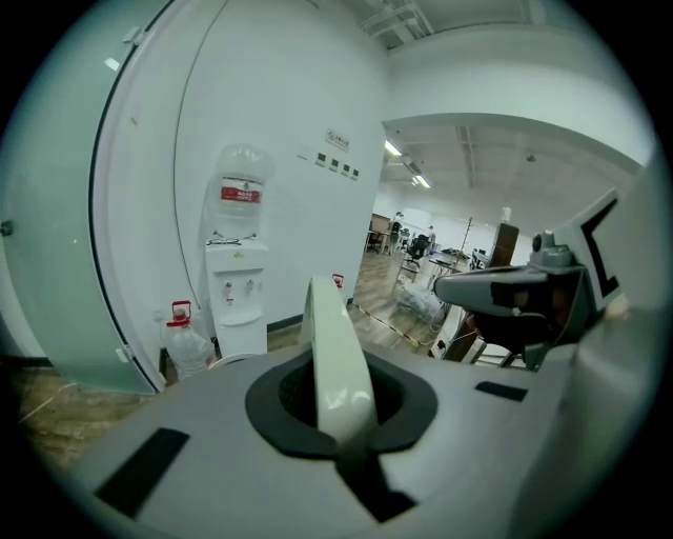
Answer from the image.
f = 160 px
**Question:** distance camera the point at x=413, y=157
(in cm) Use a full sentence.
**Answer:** From the viewpoint of this photo, the point at x=413, y=157 is 344.9cm away.

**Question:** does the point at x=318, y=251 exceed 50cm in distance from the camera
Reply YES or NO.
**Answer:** YES.

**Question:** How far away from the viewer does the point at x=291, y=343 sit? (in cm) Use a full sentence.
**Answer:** The camera sees the point at x=291, y=343 at a depth of 118.1cm.

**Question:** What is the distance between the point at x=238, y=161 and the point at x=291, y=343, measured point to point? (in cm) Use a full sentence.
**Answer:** In the real scene, the point at x=238, y=161 and the point at x=291, y=343 are separated by 123.8cm, point to point.

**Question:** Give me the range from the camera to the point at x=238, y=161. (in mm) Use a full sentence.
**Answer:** From the viewpoint of this photo, the point at x=238, y=161 is 503mm away.

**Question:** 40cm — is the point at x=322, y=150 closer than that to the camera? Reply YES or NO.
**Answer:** NO.

